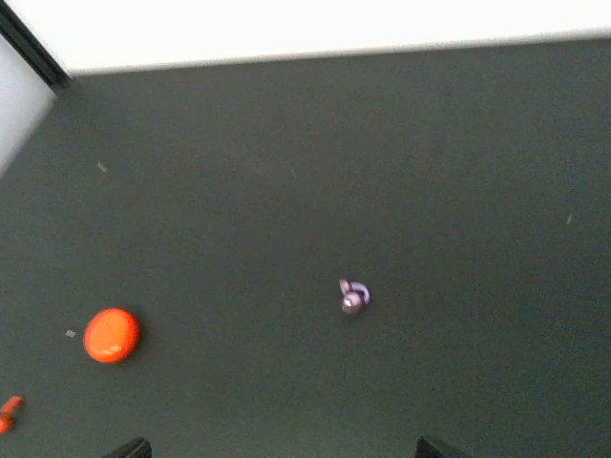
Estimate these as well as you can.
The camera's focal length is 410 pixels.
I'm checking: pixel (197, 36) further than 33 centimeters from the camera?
yes

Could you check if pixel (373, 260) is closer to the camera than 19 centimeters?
no

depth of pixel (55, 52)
around 67.4 centimeters

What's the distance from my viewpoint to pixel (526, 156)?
around 39.0 centimeters

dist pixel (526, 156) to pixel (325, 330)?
around 24.2 centimeters

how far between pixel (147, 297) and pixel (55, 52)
around 53.5 centimeters

